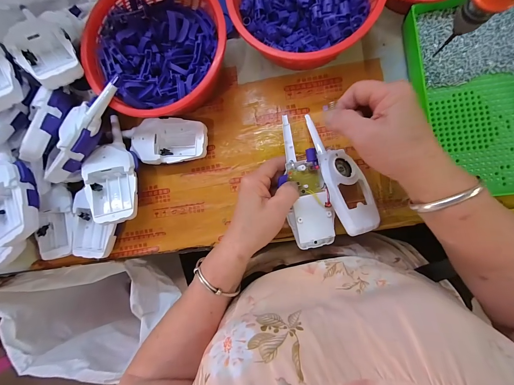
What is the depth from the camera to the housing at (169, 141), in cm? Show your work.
Edges: (122, 136), (207, 130)
Actual span across the view ≈ 12.2 cm
Apparent span = √((207 - 122)² + (136 - 130)²) = 85 px
Focal length ≈ 250 px
Depth = focal length · actual span / apparent span = 250 · 12.2 / 85 = 35.9 cm
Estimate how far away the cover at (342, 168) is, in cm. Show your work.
Edges: (308, 114), (349, 234)
Actual span across the view ≈ 16.2 cm
Apparent span = √((349 - 308)² + (234 - 114)²) = 127 px
Depth = focal length · actual span / apparent span = 250 · 16.2 / 127 = 31.9 cm
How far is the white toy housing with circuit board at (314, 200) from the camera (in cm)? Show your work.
Edges: (287, 116), (295, 239)
Actual span across the view ≈ 15.5 cm
Apparent span = √((295 - 287)² + (239 - 116)²) = 123 px
Depth = focal length · actual span / apparent span = 250 · 15.5 / 123 = 31.5 cm
